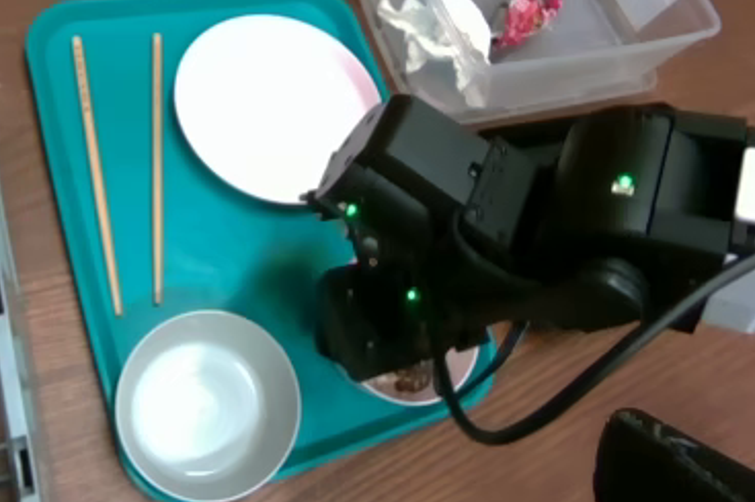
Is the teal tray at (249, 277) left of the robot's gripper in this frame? Yes
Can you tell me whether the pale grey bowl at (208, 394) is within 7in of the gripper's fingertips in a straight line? No
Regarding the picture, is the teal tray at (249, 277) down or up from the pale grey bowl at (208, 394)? Up
